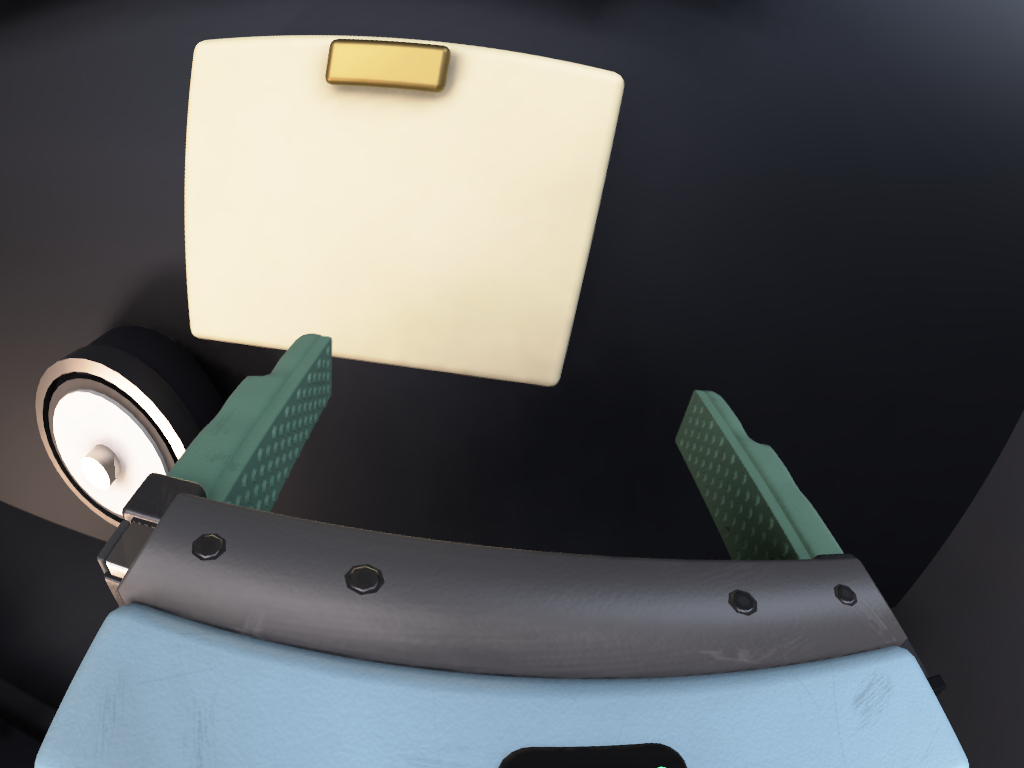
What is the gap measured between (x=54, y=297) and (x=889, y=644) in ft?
1.42

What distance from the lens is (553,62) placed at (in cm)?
16.1

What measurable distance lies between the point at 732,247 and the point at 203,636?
0.918 feet

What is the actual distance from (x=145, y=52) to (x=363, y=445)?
0.27m

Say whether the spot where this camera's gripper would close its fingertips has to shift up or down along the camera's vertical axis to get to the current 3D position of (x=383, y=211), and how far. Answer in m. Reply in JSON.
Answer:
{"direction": "up", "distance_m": 0.069}

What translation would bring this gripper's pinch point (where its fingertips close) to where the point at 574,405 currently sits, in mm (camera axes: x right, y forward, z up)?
(36, 145, -10)

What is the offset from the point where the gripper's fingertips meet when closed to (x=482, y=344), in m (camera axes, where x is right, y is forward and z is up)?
(-0.013, 0.060, 0.019)

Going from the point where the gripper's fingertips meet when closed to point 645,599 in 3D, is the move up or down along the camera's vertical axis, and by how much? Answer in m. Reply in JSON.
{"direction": "down", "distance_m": 0.026}

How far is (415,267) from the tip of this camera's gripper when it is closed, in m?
0.08

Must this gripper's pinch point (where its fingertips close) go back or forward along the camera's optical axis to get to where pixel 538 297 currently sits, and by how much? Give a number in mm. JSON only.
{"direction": "forward", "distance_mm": 51}

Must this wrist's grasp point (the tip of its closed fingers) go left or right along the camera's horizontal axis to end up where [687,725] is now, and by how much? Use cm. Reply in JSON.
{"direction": "right", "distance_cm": 1.8}

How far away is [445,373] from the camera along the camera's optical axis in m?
0.29

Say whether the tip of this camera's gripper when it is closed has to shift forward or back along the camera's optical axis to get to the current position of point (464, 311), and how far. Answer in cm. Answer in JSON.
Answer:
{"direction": "forward", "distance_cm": 5.3}

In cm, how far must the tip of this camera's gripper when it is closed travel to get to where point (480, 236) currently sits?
7.2

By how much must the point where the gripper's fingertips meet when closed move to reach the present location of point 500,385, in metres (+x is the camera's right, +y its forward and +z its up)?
(-0.007, 0.137, 0.002)

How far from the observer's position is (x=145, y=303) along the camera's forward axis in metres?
0.26

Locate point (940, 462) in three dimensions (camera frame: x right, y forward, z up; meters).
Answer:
(0.382, 0.338, -0.070)

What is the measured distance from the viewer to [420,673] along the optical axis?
0.153 ft

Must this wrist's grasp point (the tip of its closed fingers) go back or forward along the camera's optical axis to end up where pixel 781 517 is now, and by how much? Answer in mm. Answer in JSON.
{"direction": "back", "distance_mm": 52}

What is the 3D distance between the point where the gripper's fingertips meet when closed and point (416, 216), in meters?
0.08
